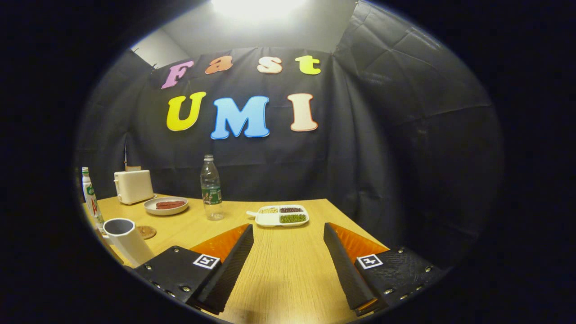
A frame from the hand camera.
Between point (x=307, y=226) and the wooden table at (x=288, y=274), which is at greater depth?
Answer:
point (x=307, y=226)
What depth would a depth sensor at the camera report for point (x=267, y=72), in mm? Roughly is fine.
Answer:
approx. 760 mm
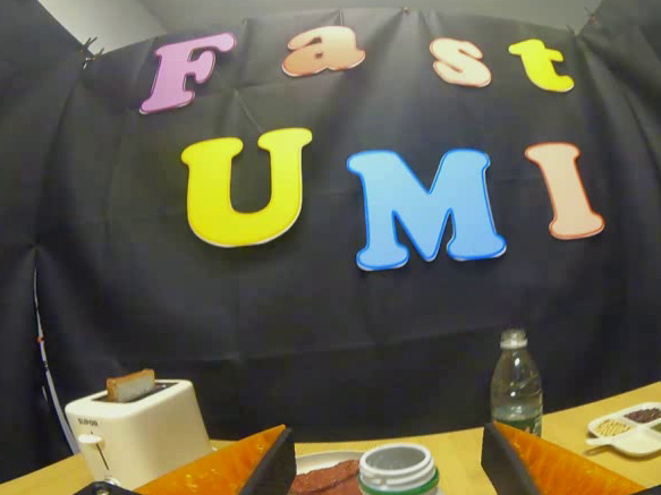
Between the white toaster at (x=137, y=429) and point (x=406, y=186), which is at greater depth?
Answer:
point (x=406, y=186)
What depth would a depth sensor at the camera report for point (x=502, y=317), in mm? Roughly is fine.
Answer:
approx. 704 mm
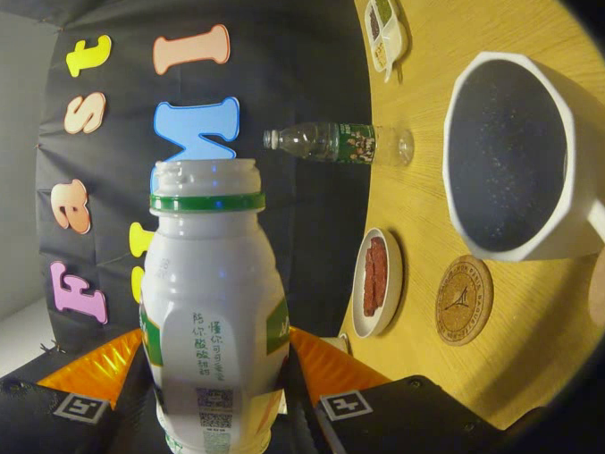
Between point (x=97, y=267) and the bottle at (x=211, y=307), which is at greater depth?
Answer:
point (x=97, y=267)
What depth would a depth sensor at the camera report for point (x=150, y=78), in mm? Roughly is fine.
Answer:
approx. 705 mm
